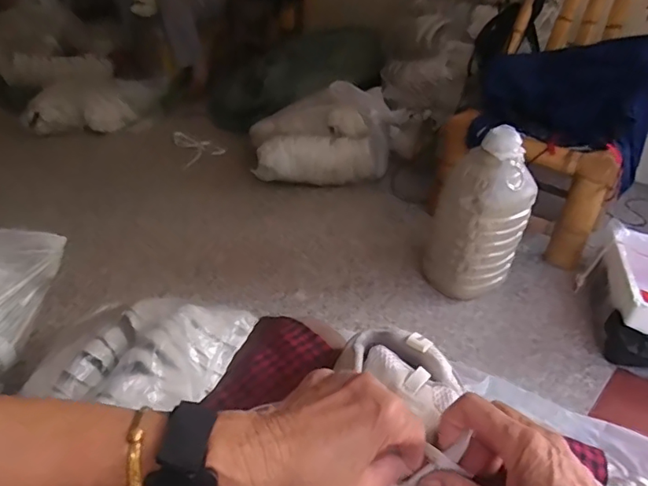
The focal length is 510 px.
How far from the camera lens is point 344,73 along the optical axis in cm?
221.6

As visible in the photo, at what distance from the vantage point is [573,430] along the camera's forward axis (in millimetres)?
946

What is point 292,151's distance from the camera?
5.199 ft

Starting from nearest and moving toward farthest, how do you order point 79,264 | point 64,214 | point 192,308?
point 192,308 → point 79,264 → point 64,214

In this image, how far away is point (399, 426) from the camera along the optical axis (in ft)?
0.990

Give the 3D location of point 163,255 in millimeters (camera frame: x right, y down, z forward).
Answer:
(-411, 31, 1312)

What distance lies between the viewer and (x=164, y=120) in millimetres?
2092

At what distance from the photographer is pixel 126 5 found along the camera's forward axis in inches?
84.26

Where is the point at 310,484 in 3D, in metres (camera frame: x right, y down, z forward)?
(-0.007, 0.131, 0.279)

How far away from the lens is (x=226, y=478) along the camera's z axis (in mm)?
269

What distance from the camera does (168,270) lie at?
1267 mm

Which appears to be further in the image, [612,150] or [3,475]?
[612,150]

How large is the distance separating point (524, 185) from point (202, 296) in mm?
779

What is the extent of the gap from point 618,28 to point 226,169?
4.010 feet

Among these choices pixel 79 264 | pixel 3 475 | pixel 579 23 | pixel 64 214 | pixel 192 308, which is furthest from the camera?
pixel 64 214

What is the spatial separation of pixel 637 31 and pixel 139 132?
1629mm

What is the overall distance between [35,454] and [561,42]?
1.647 m

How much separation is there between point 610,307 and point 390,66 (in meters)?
1.140

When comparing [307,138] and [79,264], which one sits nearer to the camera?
[79,264]

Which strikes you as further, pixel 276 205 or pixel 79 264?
pixel 276 205

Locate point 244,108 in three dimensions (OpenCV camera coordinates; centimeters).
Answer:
(-29.7, -50.4, 193.3)

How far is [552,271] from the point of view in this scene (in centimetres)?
140.6

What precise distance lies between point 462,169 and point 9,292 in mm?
906
